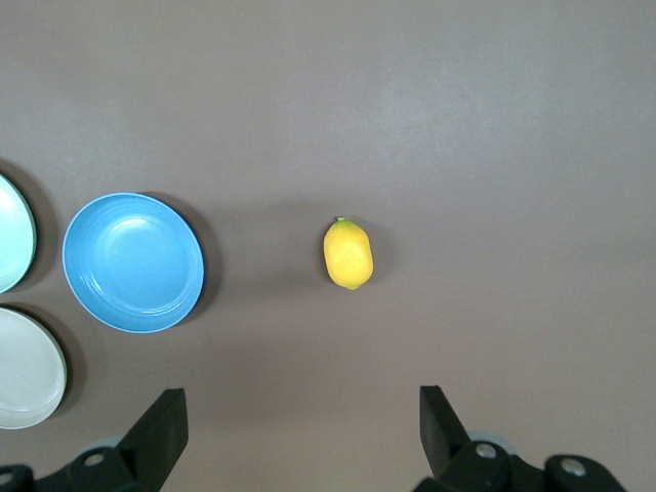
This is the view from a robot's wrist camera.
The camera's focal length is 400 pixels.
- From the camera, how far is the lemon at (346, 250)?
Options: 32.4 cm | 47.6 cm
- 47.6 cm
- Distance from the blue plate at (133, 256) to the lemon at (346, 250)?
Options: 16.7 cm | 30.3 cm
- 30.3 cm
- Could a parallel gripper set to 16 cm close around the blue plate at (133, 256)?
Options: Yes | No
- No
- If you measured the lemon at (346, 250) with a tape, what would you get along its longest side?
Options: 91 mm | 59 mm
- 91 mm
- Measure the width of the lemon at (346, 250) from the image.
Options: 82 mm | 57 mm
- 57 mm
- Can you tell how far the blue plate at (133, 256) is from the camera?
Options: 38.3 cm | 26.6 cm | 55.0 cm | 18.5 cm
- 55.0 cm
